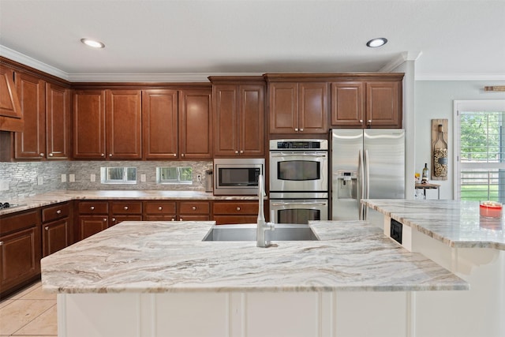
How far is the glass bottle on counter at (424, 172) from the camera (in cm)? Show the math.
Edge pixels: (426, 162), (424, 183)
True size ≈ 30.6 cm
Size in the image = √((426 − 424)² + (183 − 162)²) = 21 px
Focal length ≈ 280 px
Depth = focal length × true size ÷ size in the image = 280 × 30.6 ÷ 21 = 408.0 cm
